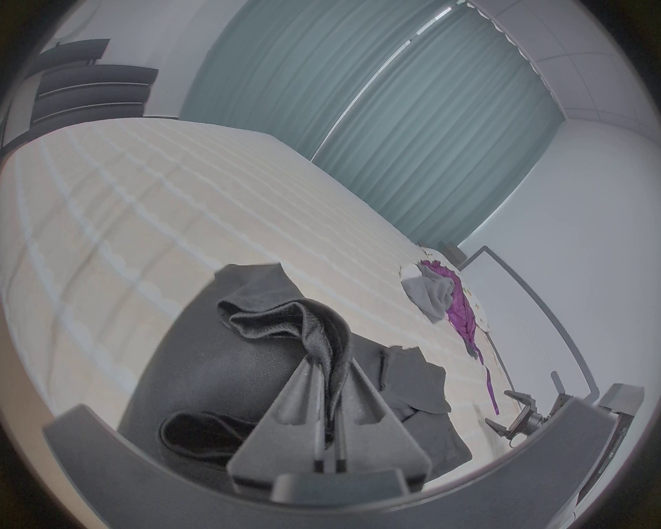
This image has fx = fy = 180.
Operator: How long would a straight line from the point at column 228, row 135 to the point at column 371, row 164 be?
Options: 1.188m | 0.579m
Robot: 1.188m
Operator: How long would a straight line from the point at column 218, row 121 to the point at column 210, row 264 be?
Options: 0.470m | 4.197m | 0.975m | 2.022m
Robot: 2.022m
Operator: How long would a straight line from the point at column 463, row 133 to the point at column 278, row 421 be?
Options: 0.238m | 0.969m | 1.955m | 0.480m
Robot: 1.955m
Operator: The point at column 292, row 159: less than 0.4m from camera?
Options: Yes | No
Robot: No
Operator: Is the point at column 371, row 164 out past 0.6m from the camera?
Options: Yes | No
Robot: Yes
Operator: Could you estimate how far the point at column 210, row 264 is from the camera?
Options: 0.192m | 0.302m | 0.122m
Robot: 0.192m
